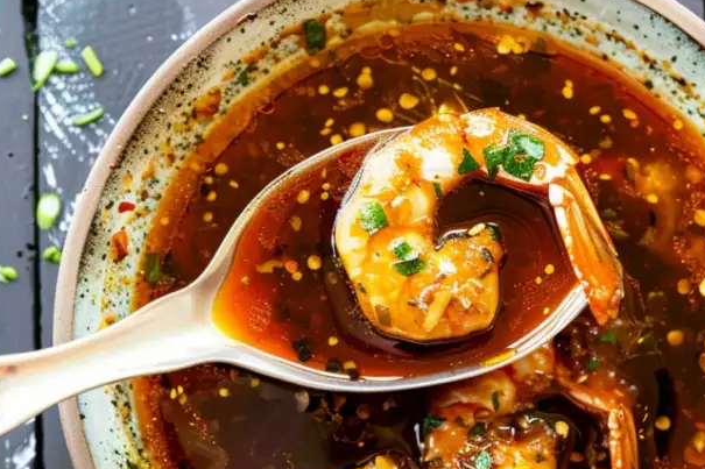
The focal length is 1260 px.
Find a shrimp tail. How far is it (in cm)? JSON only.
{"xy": [589, 247], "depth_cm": 27.0}
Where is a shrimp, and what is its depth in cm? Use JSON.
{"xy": [472, 256], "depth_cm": 26.8}
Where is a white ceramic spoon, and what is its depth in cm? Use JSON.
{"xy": [164, 348], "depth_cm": 25.9}
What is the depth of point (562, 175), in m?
0.268
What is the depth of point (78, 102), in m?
0.298
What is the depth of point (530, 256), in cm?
28.5
